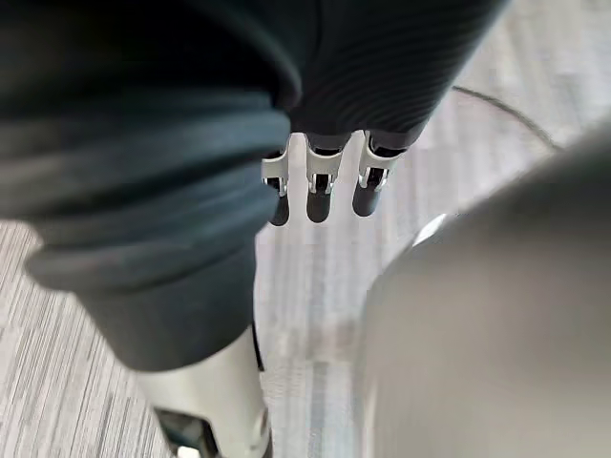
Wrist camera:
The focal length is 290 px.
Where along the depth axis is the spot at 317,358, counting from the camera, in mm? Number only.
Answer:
568
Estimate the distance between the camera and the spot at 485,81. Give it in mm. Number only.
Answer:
574
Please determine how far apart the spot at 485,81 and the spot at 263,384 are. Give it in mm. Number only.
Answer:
759
